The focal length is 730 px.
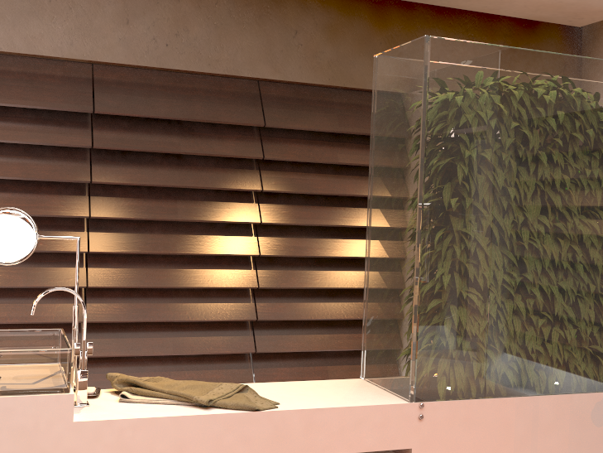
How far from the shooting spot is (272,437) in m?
2.25

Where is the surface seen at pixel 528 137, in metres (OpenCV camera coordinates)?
(0.78, -0.31, 2.57)

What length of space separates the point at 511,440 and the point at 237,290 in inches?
82.5

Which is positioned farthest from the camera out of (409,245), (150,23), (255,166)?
(255,166)

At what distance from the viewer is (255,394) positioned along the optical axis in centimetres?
235

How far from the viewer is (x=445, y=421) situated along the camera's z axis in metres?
2.48

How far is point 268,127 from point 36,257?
5.02 feet

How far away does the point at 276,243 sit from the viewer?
4359 mm

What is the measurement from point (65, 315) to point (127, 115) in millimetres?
1137

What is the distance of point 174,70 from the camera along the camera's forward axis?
13.7ft

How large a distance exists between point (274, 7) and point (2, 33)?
1553 mm

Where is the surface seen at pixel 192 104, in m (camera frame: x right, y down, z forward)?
(-0.62, -0.69, 4.15)

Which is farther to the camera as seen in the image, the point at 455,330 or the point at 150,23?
the point at 150,23

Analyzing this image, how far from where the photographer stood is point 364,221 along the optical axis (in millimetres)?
4554

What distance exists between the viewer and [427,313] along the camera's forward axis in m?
2.44

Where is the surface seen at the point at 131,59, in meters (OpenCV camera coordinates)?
(-0.95, -0.93, 4.04)

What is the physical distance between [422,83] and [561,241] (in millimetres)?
770

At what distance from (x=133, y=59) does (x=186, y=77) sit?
333mm

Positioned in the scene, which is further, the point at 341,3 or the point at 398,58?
the point at 341,3

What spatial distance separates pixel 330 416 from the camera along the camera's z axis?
2.32 meters

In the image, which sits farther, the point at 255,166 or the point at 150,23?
the point at 255,166

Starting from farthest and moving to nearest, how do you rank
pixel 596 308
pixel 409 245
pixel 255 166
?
pixel 255 166, pixel 596 308, pixel 409 245

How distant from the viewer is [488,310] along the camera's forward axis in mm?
2534
